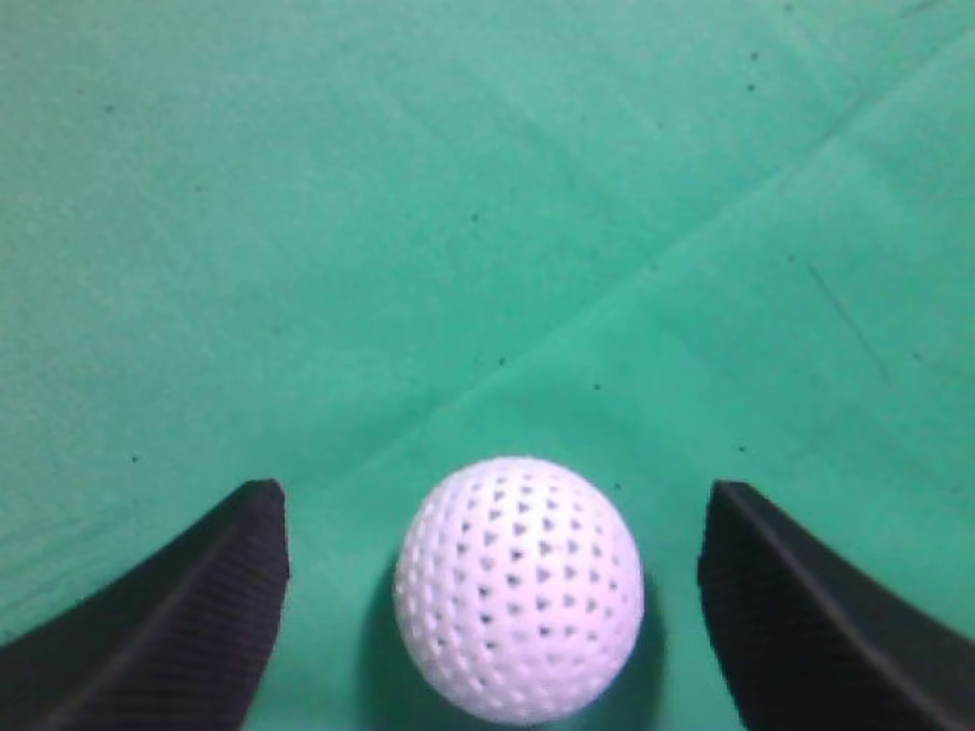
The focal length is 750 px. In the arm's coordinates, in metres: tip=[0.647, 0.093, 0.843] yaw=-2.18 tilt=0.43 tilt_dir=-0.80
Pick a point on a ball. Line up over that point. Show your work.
Ball: pixel (518, 590)
Going straight down, the gripper lands at: (501, 537)
Offset right in the picture: about 0.001 m
Offset up in the picture: about -0.004 m
Picture right, in the arm's axes = (cos(yaw), sin(yaw)) = (cos(-2.18), sin(-2.18)) = (-0.572, -0.820)
Picture up, in the arm's axes = (-sin(yaw), cos(yaw)) = (0.820, -0.572)
Move = offset right * picture right + offset up * picture up = 0.001 * (-0.572, -0.820) + (-0.004) * (0.820, -0.572) = (-0.004, 0.001) m
Goal = tip + move = (0.647, 0.093) + (-0.004, 0.001) = (0.643, 0.094) m
Length of the move = sqrt((-0.004)^2 + 0.001^2) = 0.004 m
Lined up already (within 0.02 m)? 0.004 < 0.02, so yes
